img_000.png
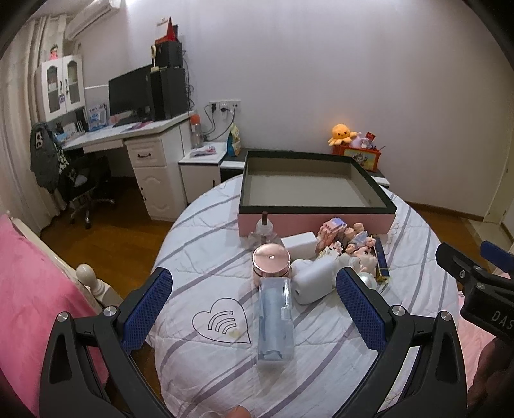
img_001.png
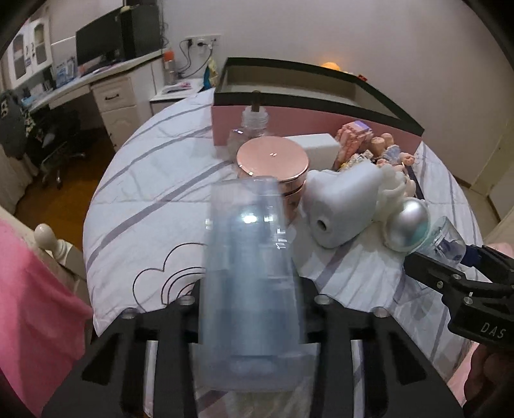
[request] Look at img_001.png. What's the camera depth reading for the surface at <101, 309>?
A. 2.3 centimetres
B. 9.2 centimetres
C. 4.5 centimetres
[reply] B.
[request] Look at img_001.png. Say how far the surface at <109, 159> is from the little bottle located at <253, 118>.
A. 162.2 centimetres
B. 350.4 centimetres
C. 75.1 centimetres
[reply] A.
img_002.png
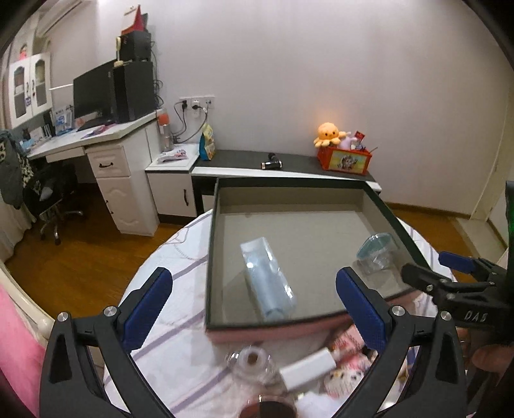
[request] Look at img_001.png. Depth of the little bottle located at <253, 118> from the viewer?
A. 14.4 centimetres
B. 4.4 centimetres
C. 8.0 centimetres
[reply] A.
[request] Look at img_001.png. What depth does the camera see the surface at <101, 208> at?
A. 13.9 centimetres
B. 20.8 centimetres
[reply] A.
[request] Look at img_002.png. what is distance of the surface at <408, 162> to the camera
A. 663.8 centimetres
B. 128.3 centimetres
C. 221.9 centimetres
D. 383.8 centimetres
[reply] B.
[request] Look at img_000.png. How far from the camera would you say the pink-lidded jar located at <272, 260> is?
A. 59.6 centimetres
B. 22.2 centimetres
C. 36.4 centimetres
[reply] B.
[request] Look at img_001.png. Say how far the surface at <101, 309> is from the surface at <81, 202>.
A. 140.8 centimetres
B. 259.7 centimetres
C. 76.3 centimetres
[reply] A.
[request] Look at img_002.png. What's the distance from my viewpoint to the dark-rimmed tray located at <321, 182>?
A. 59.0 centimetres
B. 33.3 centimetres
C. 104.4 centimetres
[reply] B.
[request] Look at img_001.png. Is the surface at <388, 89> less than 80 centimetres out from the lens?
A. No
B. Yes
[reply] A.
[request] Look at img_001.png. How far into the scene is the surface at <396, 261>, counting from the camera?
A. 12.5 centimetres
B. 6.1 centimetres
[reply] A.
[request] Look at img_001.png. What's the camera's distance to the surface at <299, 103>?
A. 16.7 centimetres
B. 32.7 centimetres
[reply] A.
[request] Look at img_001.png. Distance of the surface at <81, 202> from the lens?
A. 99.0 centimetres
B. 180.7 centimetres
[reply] A.
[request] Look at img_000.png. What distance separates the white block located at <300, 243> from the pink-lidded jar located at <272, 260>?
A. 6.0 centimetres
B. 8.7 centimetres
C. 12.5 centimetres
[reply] A.
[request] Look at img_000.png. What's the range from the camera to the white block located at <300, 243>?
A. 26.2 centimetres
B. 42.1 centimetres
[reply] A.
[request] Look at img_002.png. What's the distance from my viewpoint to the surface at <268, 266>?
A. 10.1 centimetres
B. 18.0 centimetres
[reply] B.
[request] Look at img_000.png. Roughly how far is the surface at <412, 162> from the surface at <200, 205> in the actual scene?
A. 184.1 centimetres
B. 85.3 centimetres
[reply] A.
